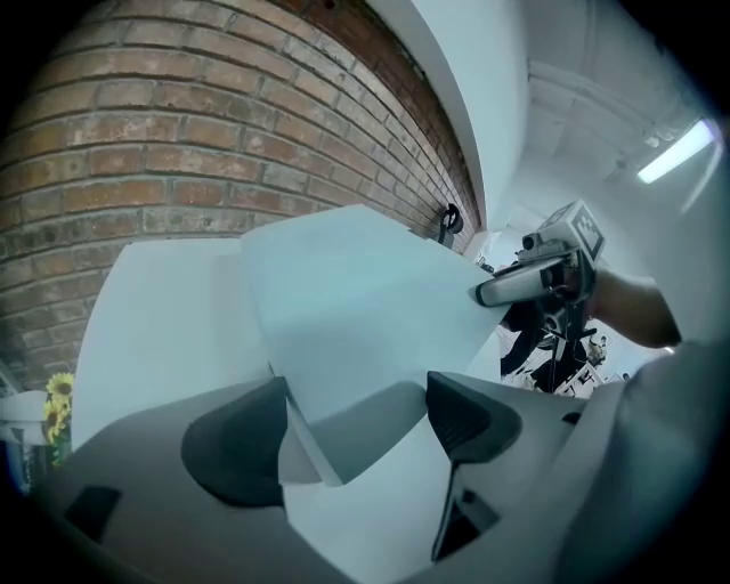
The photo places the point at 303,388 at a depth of 8.4 cm.
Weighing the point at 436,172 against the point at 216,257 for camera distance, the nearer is the point at 216,257.
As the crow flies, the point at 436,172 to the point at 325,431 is 104.4 cm.
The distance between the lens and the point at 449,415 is 6.2 cm.
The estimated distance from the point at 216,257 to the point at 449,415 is 34.5 cm.
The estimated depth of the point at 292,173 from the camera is 34.9 cm.
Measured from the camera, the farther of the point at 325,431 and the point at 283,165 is the point at 283,165.
